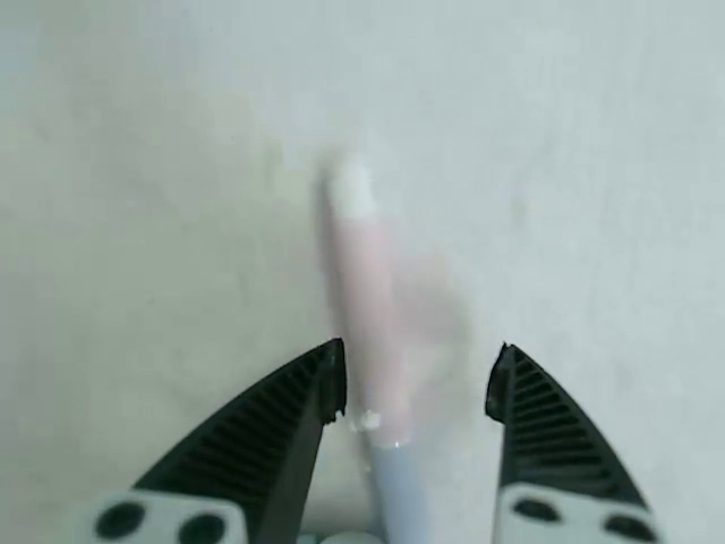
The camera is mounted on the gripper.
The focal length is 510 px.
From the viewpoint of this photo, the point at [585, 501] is 0.074 m away.
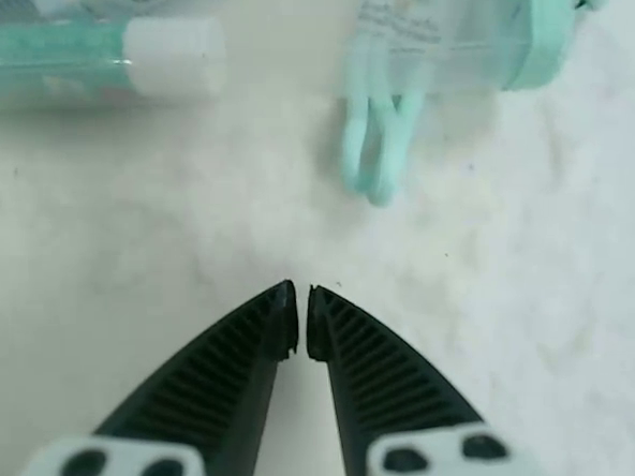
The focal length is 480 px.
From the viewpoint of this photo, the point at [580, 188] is 0.149 m away.
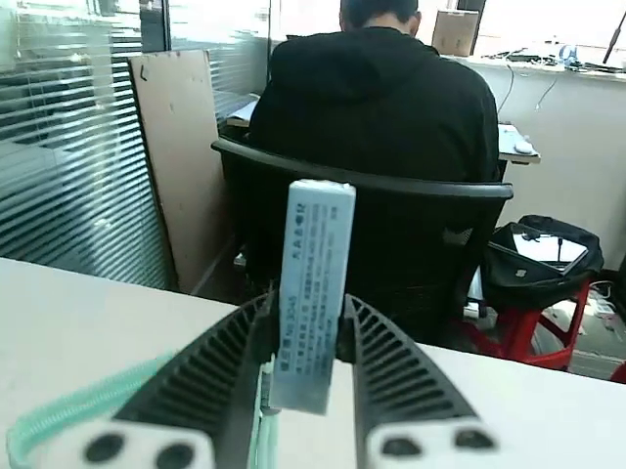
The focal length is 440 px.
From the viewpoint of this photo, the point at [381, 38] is 0.843 m away.
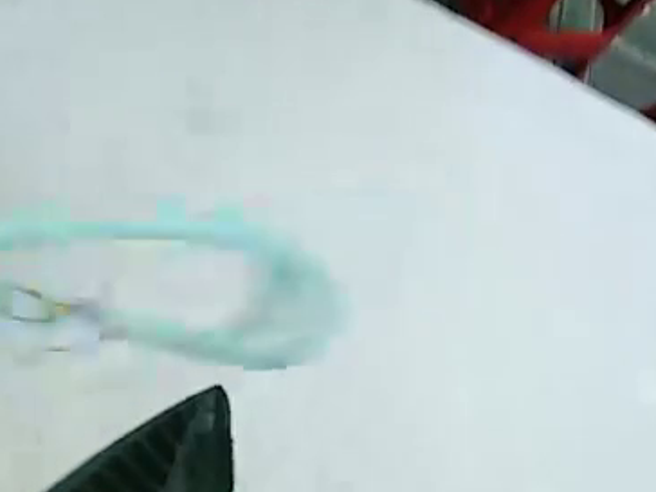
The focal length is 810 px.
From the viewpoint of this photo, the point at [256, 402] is 0.300 m away.
